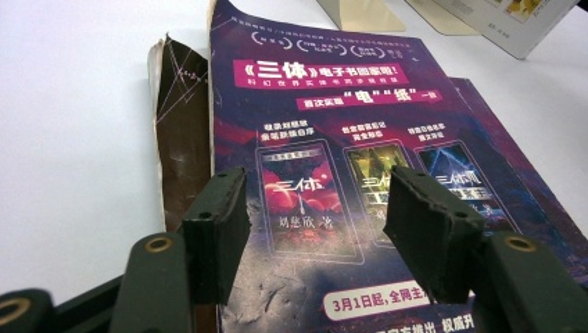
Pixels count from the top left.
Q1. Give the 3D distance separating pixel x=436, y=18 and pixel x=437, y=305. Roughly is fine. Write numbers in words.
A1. three hundred forty-seven millimetres

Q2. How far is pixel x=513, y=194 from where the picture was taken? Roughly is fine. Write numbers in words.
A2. one hundred eighty-one millimetres

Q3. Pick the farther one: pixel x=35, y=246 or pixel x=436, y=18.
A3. pixel x=436, y=18

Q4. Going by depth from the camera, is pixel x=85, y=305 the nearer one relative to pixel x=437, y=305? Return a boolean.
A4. true

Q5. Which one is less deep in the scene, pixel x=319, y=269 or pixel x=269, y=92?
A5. pixel x=319, y=269

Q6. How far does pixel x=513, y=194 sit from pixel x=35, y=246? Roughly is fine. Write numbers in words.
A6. two hundred fifty-one millimetres

